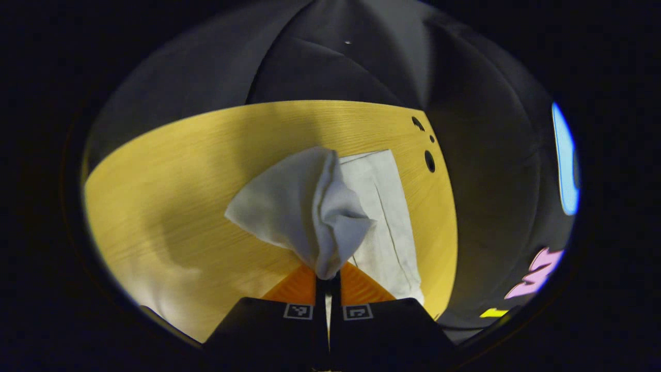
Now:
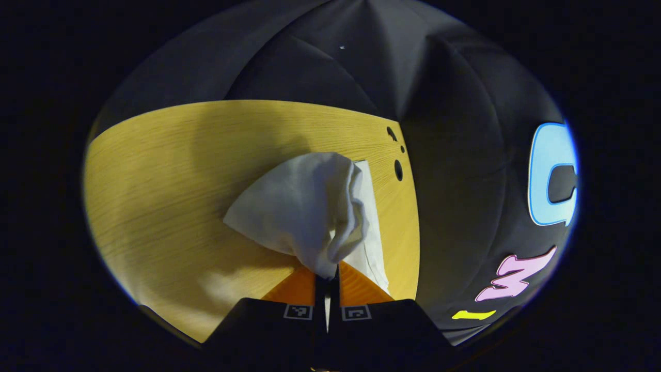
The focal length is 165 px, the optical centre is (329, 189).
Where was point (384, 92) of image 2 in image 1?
[404, 82]
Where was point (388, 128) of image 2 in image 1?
[413, 118]
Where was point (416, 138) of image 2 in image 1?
[444, 126]
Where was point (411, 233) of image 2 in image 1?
[448, 228]
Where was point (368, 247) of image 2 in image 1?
[396, 243]
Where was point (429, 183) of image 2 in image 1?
[463, 173]
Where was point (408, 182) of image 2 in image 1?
[441, 173]
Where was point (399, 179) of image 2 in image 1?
[432, 170]
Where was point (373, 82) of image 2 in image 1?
[389, 72]
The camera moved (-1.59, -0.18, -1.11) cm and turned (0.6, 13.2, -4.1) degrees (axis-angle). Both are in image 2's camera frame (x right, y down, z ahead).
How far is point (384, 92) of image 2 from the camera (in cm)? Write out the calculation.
In image 1: (404, 82)
Lens distortion: too large to triangulate
Depth by eye: about 41.7 cm
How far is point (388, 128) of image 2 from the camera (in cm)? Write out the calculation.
In image 1: (413, 118)
Lens distortion: too large to triangulate
Depth by eye: about 39.0 cm
